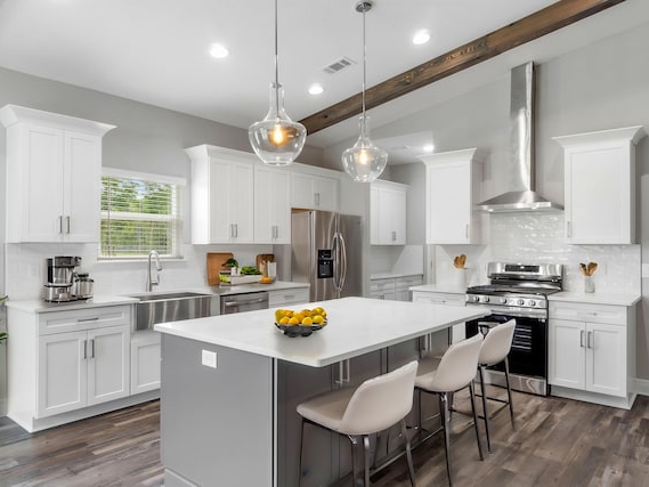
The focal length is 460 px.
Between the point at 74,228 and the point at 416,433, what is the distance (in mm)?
3147

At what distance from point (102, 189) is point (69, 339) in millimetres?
1538

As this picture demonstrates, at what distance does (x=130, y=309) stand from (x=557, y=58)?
16.0 ft

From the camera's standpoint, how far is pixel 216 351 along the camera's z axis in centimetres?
241

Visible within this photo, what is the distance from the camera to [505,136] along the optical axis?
520 centimetres

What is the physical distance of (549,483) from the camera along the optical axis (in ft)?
8.84

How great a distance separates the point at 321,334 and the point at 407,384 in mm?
556

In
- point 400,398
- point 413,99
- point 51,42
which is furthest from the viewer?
point 413,99

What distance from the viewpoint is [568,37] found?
4.46m

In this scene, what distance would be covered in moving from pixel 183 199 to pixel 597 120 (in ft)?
14.3

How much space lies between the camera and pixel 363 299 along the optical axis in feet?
13.2

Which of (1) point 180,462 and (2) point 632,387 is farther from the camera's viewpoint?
(2) point 632,387

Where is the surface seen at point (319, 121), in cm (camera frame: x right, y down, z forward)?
(-6, -152, 578)

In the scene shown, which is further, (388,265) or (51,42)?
(388,265)

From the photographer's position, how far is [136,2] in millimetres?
3278

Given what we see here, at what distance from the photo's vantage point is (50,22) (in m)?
3.36

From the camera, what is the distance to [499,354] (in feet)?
10.5

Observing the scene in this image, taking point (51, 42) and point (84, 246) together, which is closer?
point (51, 42)

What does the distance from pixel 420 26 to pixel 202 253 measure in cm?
321

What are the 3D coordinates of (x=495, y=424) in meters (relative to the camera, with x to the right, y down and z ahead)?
(1.33, 1.41, 3.58)

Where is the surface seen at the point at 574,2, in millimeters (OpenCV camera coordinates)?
(2147, -2069, 3947)

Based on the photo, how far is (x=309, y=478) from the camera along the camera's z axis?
2.37 meters

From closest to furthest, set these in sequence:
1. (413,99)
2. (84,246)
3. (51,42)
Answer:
(51,42) < (84,246) < (413,99)
